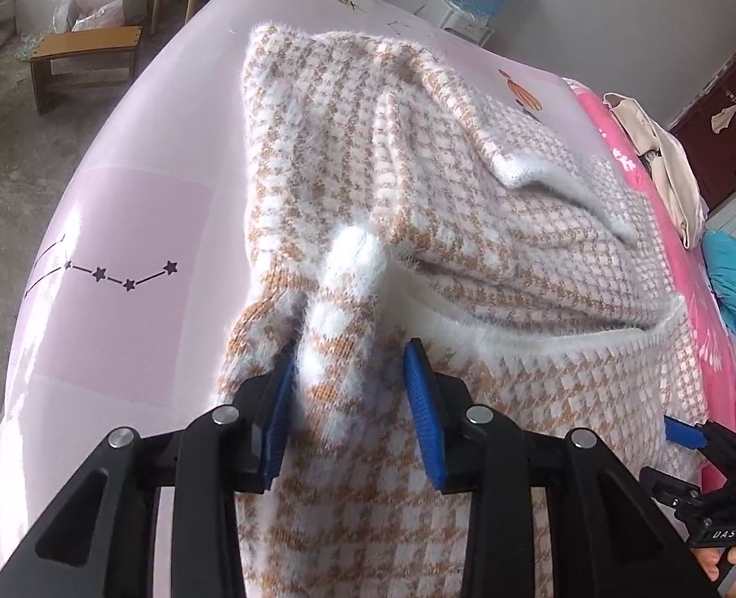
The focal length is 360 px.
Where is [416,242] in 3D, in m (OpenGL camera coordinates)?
(0.019, 0.022, -0.136)

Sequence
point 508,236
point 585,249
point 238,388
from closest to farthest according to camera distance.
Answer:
point 238,388
point 508,236
point 585,249

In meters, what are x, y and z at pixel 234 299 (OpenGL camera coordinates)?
(-0.050, -0.001, -0.127)

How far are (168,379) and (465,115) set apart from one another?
219mm

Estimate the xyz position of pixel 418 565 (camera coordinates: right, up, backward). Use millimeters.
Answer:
(18, -93, -97)

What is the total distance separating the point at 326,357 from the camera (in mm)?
102

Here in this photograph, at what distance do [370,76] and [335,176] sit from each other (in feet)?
0.31

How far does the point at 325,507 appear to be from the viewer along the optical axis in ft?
0.31

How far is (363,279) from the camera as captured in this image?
10.9cm

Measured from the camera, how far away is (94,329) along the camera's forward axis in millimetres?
98

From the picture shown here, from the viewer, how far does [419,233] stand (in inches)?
5.32

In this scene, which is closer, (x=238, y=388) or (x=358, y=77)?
(x=238, y=388)

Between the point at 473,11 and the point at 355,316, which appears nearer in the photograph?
the point at 355,316

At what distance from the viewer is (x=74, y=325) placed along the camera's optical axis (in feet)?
0.31

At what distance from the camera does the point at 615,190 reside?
28.5cm

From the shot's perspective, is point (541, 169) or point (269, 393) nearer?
point (269, 393)

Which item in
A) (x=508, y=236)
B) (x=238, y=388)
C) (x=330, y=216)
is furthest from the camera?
(x=508, y=236)

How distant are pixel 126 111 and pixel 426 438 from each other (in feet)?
0.68

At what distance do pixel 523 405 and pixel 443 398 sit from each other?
75 millimetres

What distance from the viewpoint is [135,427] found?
0.09 metres

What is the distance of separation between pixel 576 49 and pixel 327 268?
2257 millimetres

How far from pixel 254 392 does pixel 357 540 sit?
59mm

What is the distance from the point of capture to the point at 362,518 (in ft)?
0.32
